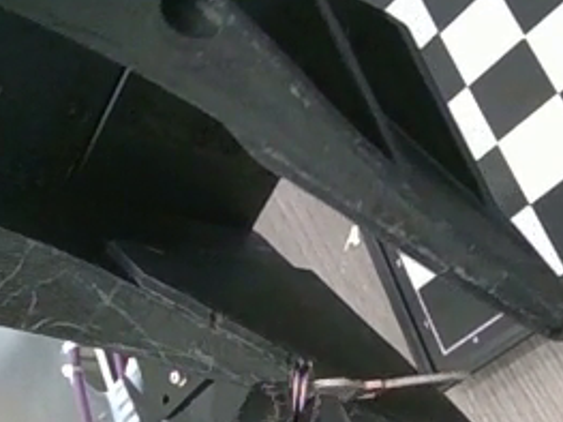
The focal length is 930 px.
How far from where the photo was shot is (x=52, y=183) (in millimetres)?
174

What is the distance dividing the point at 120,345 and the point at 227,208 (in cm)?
4.9

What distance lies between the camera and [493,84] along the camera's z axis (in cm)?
43.6

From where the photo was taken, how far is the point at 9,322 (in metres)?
0.159

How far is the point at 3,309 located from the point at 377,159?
0.068 m

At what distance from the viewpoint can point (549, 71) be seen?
1.362ft

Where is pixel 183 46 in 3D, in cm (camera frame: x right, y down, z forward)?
(-1.5, -2.4, 14.2)

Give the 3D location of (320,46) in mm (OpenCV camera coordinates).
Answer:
(7, -29, 170)

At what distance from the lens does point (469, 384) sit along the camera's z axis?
0.436 meters

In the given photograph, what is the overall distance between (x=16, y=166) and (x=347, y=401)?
0.073 m

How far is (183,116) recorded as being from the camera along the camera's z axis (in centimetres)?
18.3

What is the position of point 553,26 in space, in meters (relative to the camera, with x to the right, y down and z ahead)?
(0.122, -0.082, 0.419)

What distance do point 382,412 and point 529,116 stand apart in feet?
0.952

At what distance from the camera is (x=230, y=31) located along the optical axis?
0.465 ft

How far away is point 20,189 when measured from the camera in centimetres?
16.8

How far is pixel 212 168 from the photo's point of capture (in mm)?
194

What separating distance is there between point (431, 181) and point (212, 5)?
0.159ft

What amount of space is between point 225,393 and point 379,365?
397 millimetres
